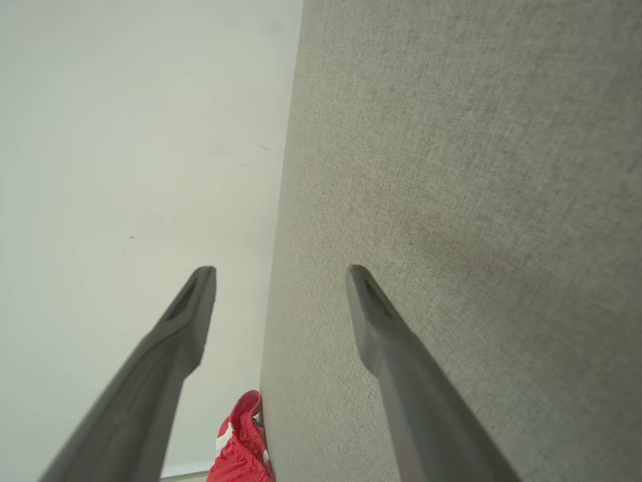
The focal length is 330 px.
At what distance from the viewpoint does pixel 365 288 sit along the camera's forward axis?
0.315ft

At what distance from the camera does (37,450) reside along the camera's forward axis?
0.813 m

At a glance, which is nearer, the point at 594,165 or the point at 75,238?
the point at 594,165

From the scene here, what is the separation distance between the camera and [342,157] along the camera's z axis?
0.690ft

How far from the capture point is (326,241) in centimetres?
23.4

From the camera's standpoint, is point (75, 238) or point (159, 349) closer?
point (159, 349)

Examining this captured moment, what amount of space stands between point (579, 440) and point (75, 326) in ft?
2.708

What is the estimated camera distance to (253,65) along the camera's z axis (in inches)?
19.23

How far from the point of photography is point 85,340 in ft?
2.210

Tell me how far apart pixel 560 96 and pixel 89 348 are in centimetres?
88.4

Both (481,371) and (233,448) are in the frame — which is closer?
(481,371)

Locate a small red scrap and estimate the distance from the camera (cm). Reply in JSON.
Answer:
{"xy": [242, 445], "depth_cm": 48.0}

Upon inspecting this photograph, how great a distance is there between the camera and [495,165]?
0.115 m

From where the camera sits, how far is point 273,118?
0.539 metres

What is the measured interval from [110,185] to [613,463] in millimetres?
632

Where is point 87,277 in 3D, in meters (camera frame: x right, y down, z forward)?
(-0.459, 0.072, 0.598)

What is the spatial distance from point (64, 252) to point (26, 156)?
7.19 inches

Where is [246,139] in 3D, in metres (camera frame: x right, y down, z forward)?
(-0.127, -0.172, 0.544)
